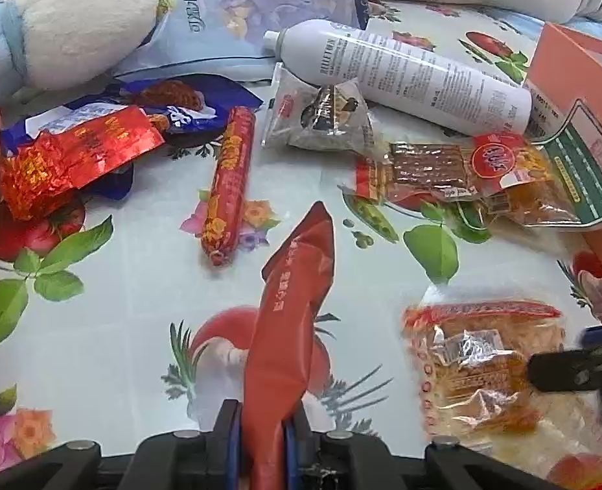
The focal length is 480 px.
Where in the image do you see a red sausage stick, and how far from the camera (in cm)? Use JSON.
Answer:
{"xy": [229, 187], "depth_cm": 27.9}

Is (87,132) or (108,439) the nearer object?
(108,439)

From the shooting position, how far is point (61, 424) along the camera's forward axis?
184mm

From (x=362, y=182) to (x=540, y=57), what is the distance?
210 millimetres

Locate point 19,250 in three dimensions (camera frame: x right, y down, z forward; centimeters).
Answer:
(-16.2, 0.0, 24.7)

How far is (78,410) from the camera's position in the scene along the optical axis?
0.624 feet

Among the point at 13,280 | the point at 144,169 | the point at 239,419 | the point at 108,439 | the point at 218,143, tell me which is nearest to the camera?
the point at 239,419

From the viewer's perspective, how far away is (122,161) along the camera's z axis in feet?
0.898

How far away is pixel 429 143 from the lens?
36.5 cm

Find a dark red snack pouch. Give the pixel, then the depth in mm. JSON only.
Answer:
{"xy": [291, 320], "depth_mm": 150}

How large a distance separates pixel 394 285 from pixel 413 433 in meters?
0.089

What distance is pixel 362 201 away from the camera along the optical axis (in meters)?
0.317

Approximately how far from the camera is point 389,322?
25.2 cm

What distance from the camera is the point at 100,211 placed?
0.278m

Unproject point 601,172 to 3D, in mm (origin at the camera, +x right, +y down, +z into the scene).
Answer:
(218, -58, 300)

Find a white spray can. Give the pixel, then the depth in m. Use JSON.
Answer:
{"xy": [401, 73], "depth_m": 0.369}

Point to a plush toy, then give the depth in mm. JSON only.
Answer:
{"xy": [32, 34], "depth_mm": 285}

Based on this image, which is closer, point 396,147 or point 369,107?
point 396,147

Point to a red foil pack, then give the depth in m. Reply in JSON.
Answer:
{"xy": [70, 164], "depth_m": 0.268}

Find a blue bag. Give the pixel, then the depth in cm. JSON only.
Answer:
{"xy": [265, 8], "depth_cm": 40.1}

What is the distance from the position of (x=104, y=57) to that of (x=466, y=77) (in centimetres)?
28.0

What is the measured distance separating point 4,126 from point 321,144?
25.3 centimetres

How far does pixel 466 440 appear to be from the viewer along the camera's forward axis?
209 millimetres
